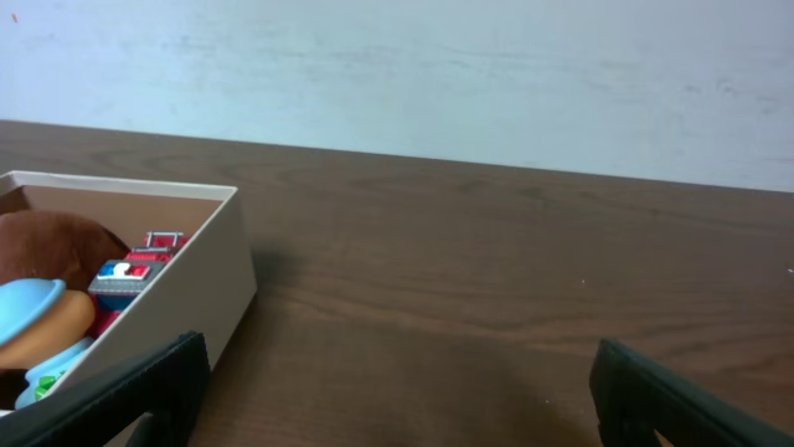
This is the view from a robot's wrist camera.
Along where the gripper points, the separation between its tips and the brown plush at column 58, row 246 is 6.3 in.
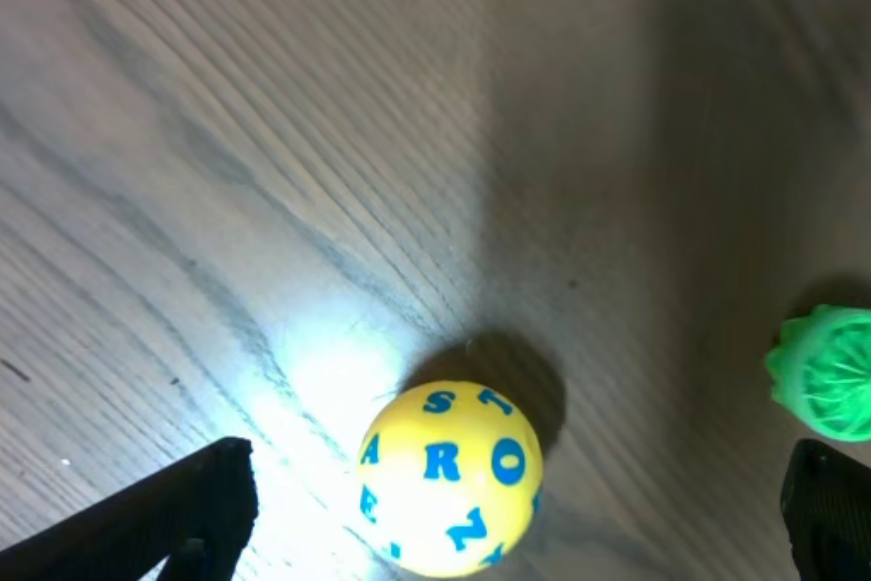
Along where the gripper points, the separation between its tips and the yellow ball at column 448, row 475 is 2.1 in.
